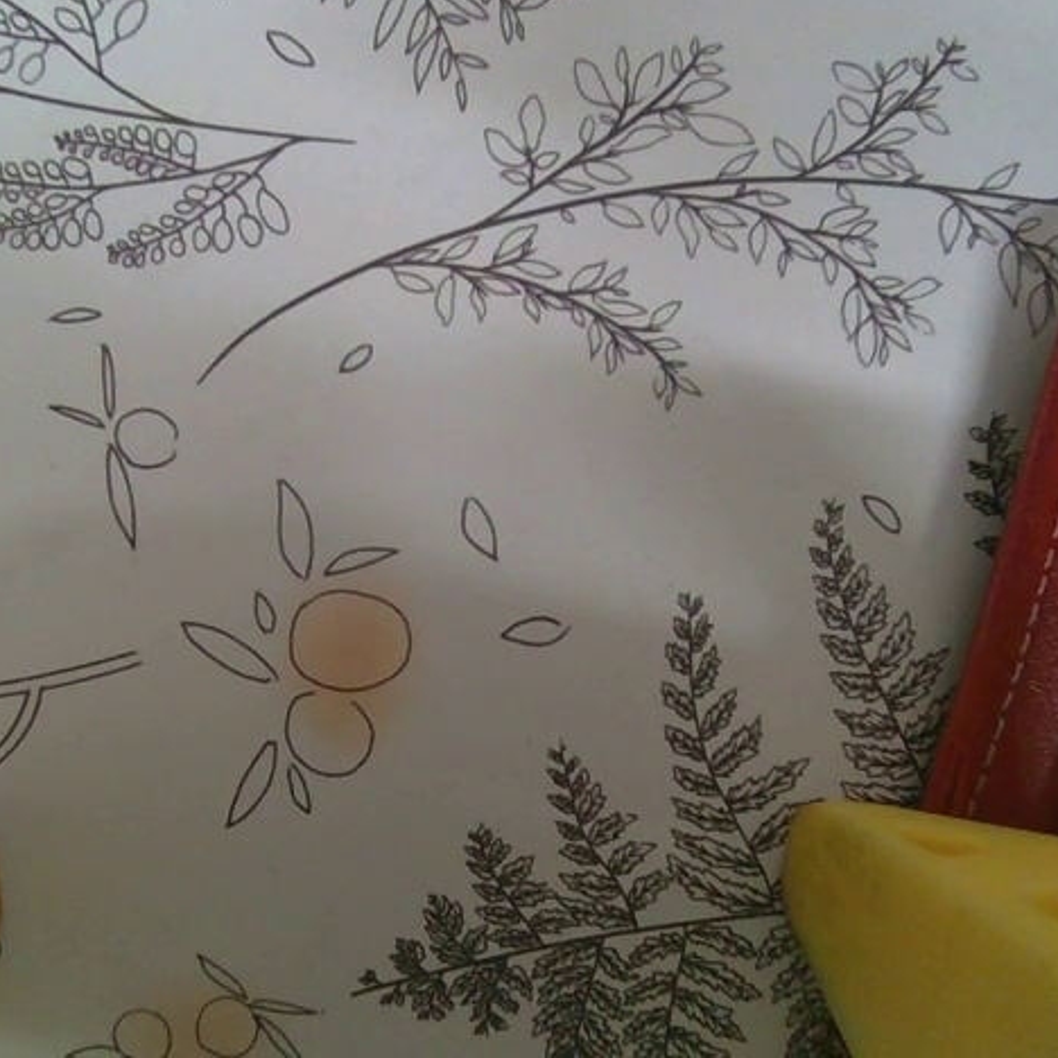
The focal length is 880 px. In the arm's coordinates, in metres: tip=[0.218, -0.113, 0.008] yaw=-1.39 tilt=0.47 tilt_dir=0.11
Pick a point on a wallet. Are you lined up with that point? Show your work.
Wallet: at (1038, 606)
Spot straight below the gripper: (417, 839)
Offset right in the picture ~ 0.061 m
Offset up in the picture ~ 0.024 m
Picture right, in the arm's axes = (cos(yaw), sin(yaw)) = (cos(-1.39), sin(-1.39)) = (0.180, -0.984)
Picture up, in the arm's axes = (-sin(yaw), cos(yaw)) = (0.984, 0.180)
Move = offset right * picture right + offset up * picture up = 0.061 * (0.180, -0.984) + 0.024 * (0.984, 0.180) = (0.035, -0.056) m
Target = tip + move = (0.218, -0.113) + (0.035, -0.056) = (0.253, -0.169) m
Length of the move = sqrt(0.035**2 + (-0.056)**2) = 0.066 m
Lined up (within 0.02 m)? 0.066 >= 0.02, so no
